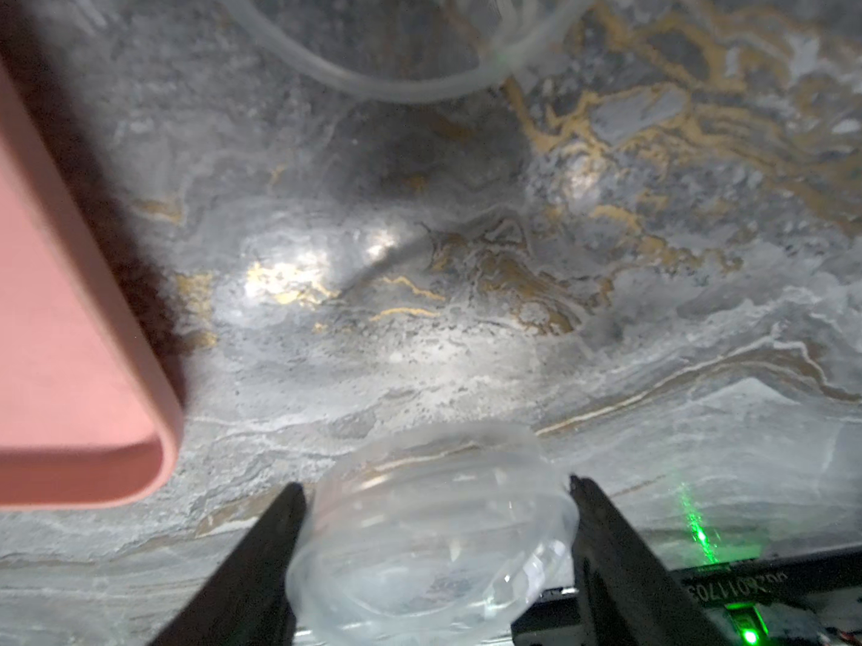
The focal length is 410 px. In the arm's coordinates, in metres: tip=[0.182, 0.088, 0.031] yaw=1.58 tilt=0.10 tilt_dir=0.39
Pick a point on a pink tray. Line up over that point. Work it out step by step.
Pink tray: pixel (28, 407)
Where the gripper would land: (440, 409)
Offset right in the image ≈ -0.115 m
Offset up in the image ≈ 0.005 m
Image right, in the arm's axes = (cos(yaw), sin(yaw)) = (cos(1.58), sin(1.58)) = (-0.009, 1.000)
Image up, in the arm's axes = (-sin(yaw), cos(yaw)) = (-1.000, -0.009)
Move = offset right × image right + offset up × image up = -0.115 × (-0.009, 1.000) + 0.005 × (-1.000, -0.009) = (-0.004, -0.115) m
Goal = tip + move = (0.182, 0.088) + (-0.004, -0.115) = (0.178, -0.027) m
Distance to move = √((-0.004)² + (-0.115)²) = 0.115 m
Already lined up (within 0.02 m)? 0.115 ≥ 0.02, so no
